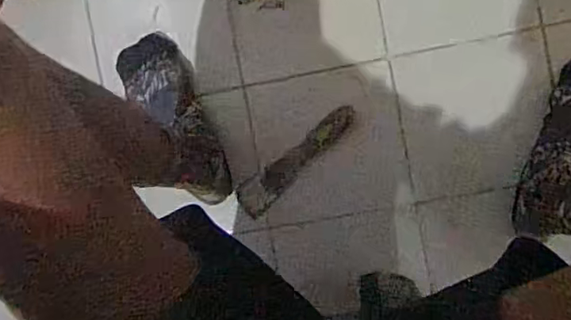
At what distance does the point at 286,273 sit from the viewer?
29.74 inches

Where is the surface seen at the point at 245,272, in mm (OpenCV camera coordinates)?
(-39, 110, 533)

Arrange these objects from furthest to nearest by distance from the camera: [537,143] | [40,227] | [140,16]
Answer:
[140,16], [537,143], [40,227]

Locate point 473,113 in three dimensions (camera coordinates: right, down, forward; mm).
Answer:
(258, -64, 746)

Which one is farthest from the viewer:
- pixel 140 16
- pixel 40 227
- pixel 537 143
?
pixel 140 16

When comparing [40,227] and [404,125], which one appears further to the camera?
[404,125]

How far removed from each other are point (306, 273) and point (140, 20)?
425 mm

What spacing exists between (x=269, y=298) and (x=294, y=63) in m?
0.36

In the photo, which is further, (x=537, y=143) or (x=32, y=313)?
(x=537, y=143)

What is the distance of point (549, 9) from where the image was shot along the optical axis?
712 millimetres

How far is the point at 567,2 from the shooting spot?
0.71 meters

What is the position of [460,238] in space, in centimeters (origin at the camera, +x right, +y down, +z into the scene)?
(23.2, 10.4, 72.3)

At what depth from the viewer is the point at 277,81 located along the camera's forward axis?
764mm

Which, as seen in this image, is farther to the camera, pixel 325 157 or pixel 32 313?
pixel 325 157

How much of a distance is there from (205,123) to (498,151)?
15.61 inches

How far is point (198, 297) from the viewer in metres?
0.50

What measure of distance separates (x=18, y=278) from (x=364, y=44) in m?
0.53

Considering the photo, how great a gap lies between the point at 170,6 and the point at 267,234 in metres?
0.35

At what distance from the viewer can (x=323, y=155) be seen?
2.474 ft

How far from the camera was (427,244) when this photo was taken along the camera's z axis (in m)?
0.73

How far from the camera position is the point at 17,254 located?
1.222ft

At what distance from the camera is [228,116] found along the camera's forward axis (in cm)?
75.3

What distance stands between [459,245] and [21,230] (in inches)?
21.32
